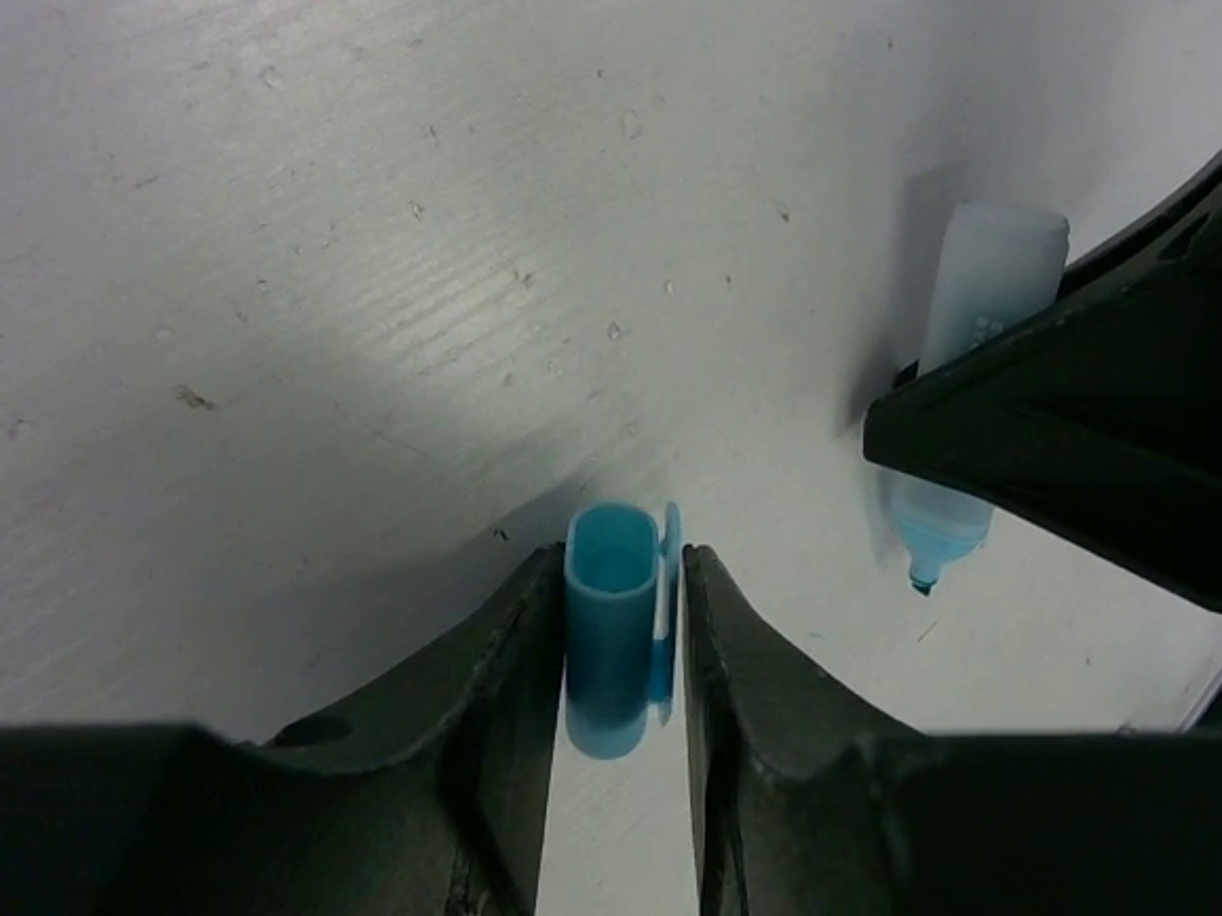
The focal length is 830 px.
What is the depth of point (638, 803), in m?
0.19
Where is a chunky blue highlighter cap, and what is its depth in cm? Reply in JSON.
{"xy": [611, 611], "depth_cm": 12.3}
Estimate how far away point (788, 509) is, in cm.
18.9
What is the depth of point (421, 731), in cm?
7.1
